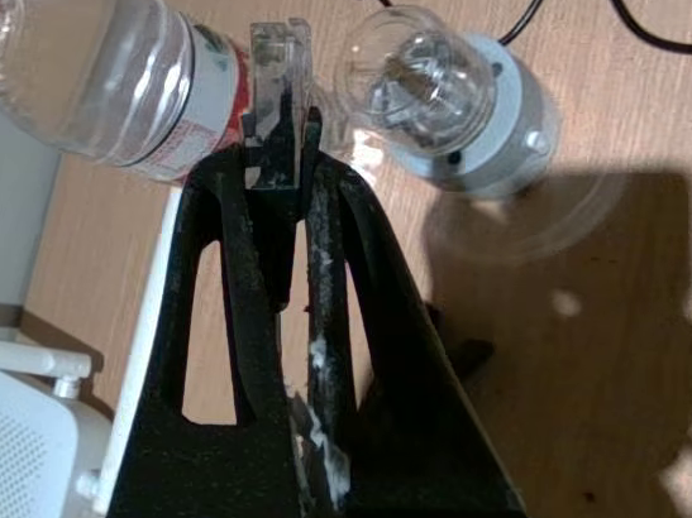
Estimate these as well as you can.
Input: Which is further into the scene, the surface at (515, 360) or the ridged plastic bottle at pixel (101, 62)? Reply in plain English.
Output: I'd go with the surface at (515, 360).
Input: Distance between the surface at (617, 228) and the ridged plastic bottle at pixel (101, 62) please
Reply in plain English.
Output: Around 0.206 m, point to point.
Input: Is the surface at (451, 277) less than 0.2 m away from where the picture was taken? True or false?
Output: False
